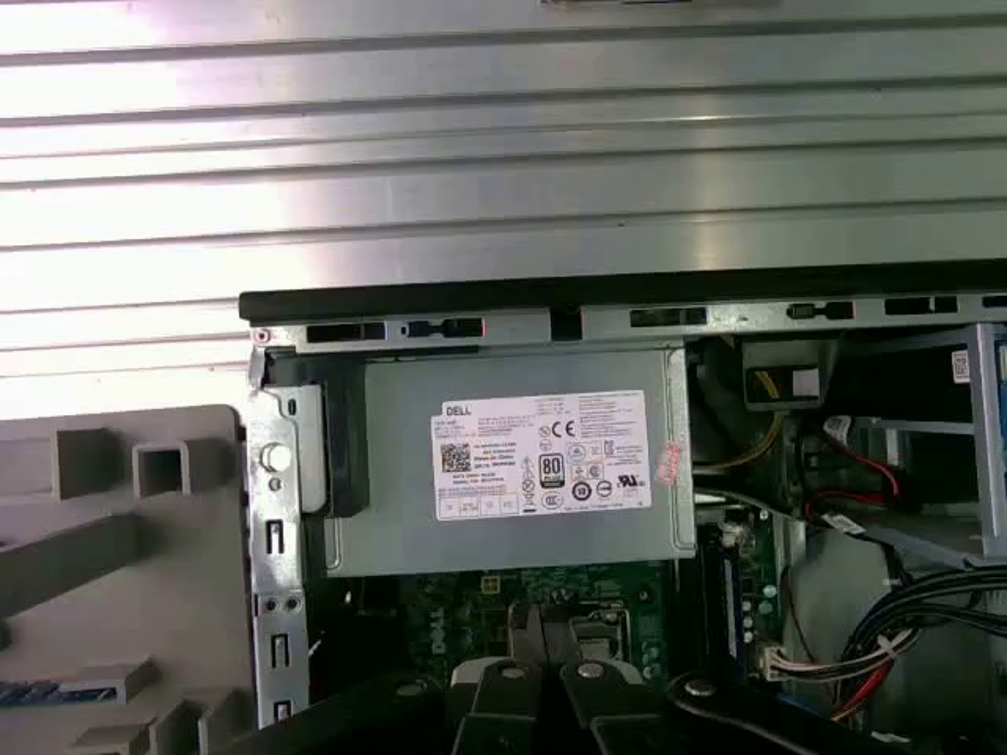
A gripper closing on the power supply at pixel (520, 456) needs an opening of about 7.7 cm.
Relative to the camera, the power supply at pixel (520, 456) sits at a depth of 22.4 cm.
